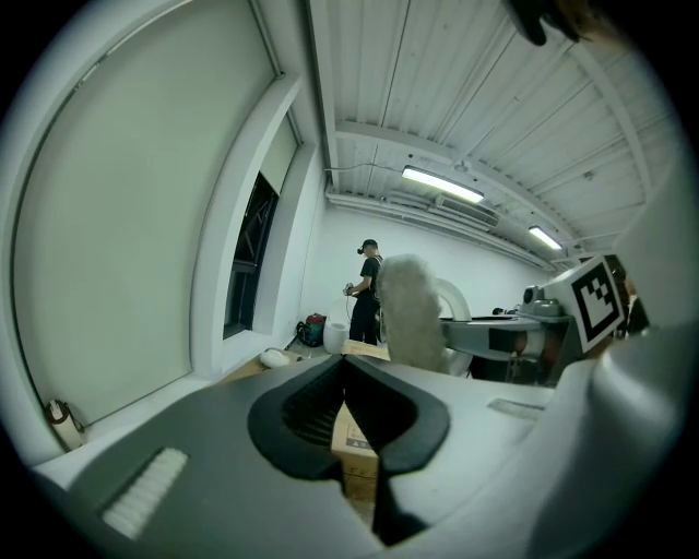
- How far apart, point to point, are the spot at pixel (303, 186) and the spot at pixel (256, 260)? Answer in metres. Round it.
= 0.9
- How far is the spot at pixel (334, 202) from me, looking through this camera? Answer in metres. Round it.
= 2.9
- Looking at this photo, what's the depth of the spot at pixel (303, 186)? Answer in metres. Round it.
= 1.6
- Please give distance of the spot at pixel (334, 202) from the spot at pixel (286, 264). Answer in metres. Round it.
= 1.8
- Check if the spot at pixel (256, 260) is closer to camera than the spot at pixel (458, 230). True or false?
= true
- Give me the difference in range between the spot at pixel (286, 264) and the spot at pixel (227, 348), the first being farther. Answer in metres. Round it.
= 0.6
